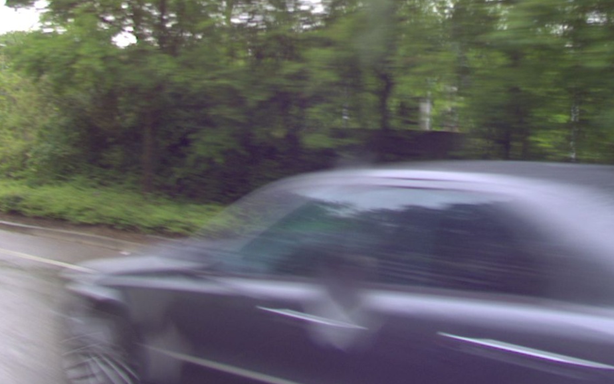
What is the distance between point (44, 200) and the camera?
12374mm

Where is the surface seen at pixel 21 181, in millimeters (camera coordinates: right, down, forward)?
(-6339, -247, 14881)

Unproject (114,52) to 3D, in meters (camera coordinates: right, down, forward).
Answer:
(-2.81, -2.00, 9.64)

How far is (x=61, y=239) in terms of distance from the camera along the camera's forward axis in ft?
35.0

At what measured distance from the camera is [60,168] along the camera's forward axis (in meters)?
14.9

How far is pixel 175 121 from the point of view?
13.2 m

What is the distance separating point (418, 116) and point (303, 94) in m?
2.06

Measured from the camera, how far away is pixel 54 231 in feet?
37.1

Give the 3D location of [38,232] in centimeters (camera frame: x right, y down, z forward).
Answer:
(-451, 64, 1129)

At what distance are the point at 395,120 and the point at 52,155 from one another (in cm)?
747

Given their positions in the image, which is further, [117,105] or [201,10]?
[117,105]

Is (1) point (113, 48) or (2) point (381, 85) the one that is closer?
(1) point (113, 48)

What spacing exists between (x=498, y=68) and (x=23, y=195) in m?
9.75

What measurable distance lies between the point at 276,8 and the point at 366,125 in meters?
2.77

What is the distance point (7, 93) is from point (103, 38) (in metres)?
11.0

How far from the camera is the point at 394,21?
8.21 m

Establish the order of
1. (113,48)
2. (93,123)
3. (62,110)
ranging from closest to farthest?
(113,48) → (93,123) → (62,110)

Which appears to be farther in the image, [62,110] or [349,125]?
[62,110]

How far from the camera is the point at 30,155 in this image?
52.3 feet

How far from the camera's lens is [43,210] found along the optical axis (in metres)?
12.2

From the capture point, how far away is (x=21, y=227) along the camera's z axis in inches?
474

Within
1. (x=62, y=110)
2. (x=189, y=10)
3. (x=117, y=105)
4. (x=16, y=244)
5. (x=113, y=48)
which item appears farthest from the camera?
(x=62, y=110)

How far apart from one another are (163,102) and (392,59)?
4249 mm
